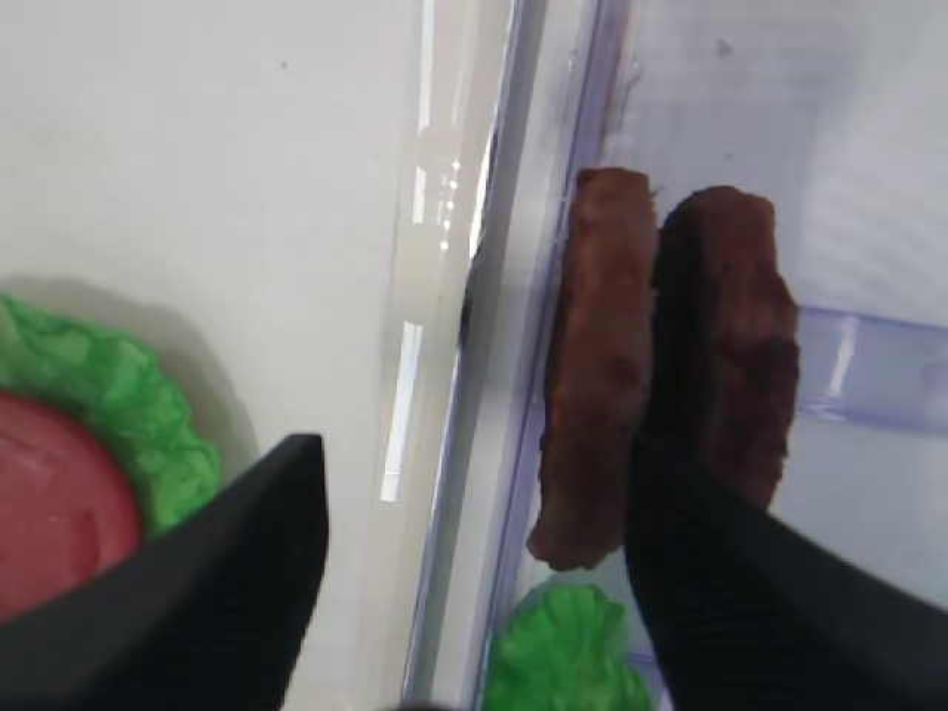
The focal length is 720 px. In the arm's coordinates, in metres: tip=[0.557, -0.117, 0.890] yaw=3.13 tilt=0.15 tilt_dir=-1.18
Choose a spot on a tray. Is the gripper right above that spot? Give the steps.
Tray: at (431, 298)
Spot straight below the gripper: (493, 333)
Offset right in the picture ~ -0.019 m
Offset up in the picture ~ 0.012 m
Picture right, in the arm's axes = (cos(yaw), sin(yaw)) = (cos(3.13), sin(3.13)) = (-1.000, 0.012)
Picture up, in the arm's axes = (-sin(yaw), cos(yaw)) = (-0.012, -1.000)
Move = offset right * picture right + offset up * picture up = -0.019 * (-1.000, 0.012) + 0.012 * (-0.012, -1.000) = (0.019, -0.012) m
Goal = tip + move = (0.557, -0.117) + (0.019, -0.012) = (0.576, -0.129) m
Distance to move = sqrt(0.019**2 + (-0.012)**2) = 0.022 m
Lined up (within 0.02 m)? 0.022 >= 0.02, so no
